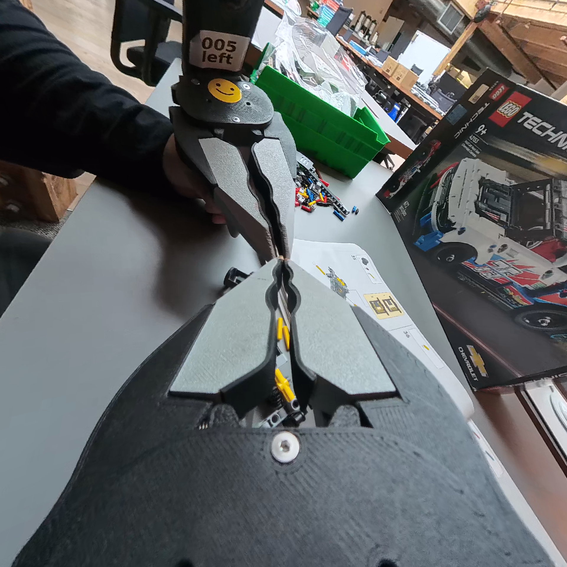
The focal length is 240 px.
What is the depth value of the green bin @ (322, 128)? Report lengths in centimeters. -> Around 47.4 cm.
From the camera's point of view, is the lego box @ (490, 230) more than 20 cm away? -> Yes
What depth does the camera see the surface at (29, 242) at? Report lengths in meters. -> Approximately 0.297 m.
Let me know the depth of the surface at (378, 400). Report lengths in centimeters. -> 6.3 cm, roughly.
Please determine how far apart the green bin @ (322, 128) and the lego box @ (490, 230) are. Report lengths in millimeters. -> Roughly 347 mm.
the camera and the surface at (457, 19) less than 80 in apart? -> No
